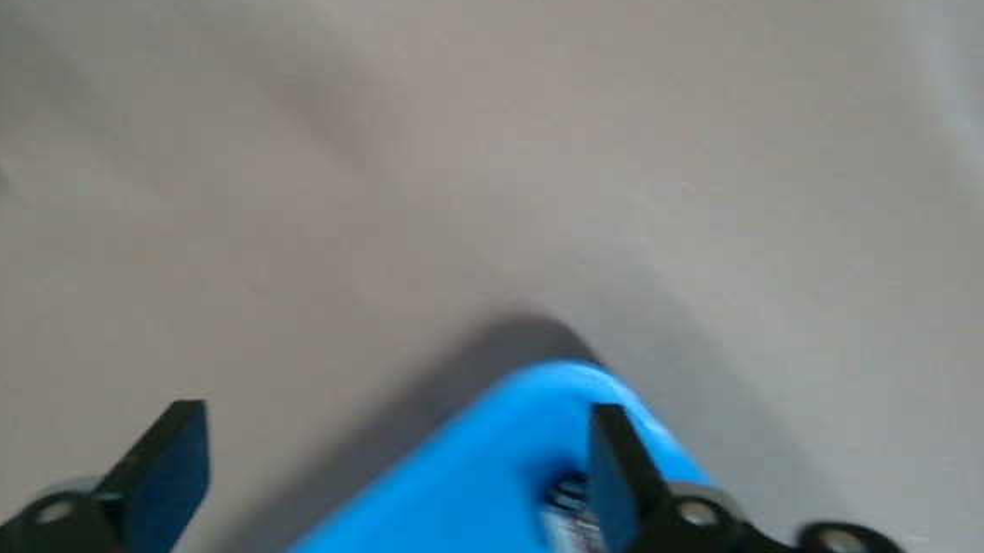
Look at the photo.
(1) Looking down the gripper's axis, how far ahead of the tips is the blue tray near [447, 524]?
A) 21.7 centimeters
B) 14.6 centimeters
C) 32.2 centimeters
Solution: B)
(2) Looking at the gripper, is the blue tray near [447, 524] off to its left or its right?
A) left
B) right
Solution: B)
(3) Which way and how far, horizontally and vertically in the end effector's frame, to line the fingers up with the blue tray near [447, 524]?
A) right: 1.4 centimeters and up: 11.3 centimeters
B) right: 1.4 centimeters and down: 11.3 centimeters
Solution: B)
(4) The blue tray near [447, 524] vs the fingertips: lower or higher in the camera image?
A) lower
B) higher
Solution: A)
